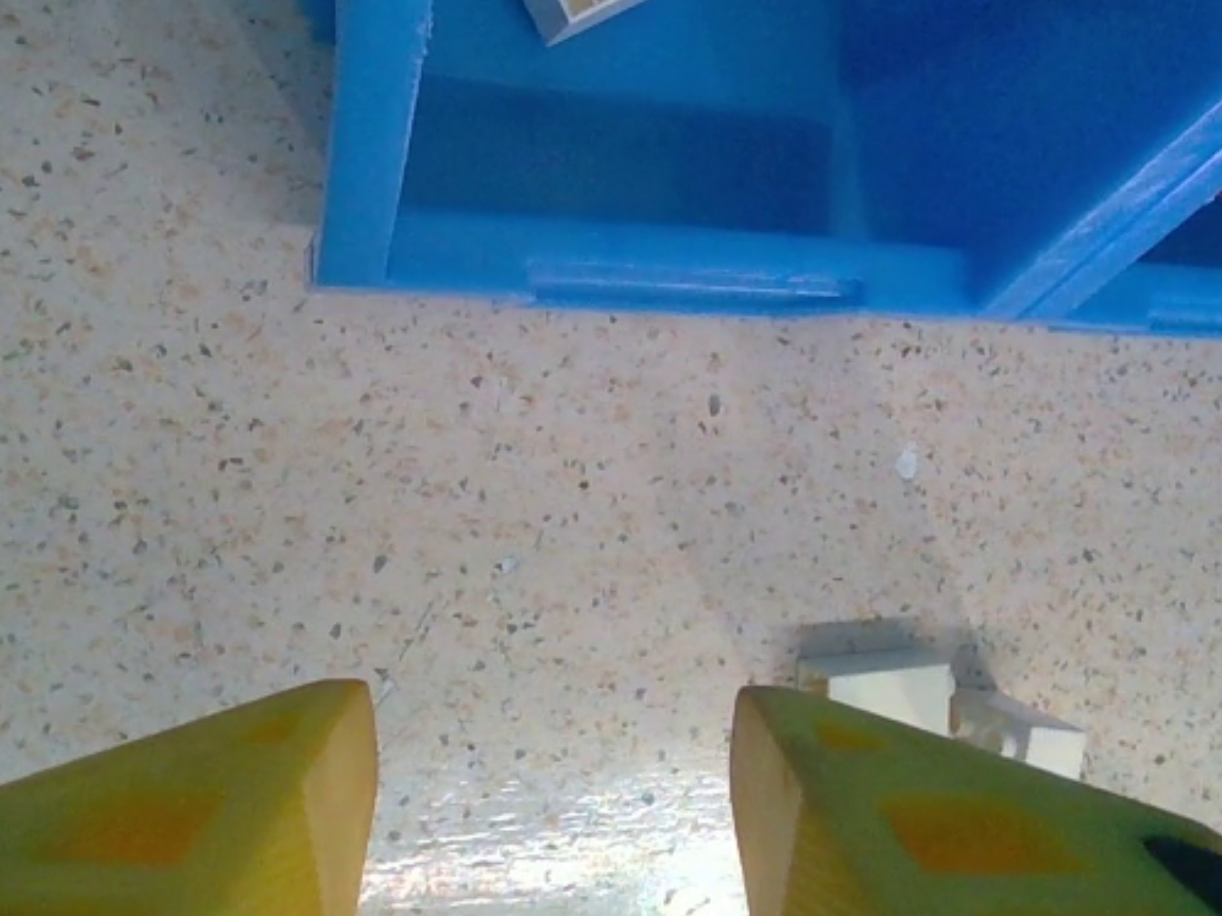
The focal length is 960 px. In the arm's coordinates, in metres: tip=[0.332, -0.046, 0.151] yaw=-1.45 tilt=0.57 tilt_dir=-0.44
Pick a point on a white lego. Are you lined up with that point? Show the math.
White lego: pixel (892, 674)
Where the gripper would land: (365, 529)
Offset right in the picture: about 0.138 m
Offset up in the picture: about -0.044 m
Picture right, in the arm's axes = (cos(yaw), sin(yaw)) = (cos(-1.45), sin(-1.45)) = (0.121, -0.993)
Picture up, in the arm's axes = (-sin(yaw), cos(yaw)) = (0.993, 0.121)
Move = offset right * picture right + offset up * picture up = 0.138 * (0.121, -0.993) + (-0.044) * (0.993, 0.121) = (-0.027, -0.142) m
Goal = tip + move = (0.332, -0.046) + (-0.027, -0.142) = (0.305, -0.188) m
Length of the move = sqrt((-0.027)^2 + (-0.142)^2) = 0.145 m
Lined up (within 0.02 m)? 0.145 >= 0.02, so no
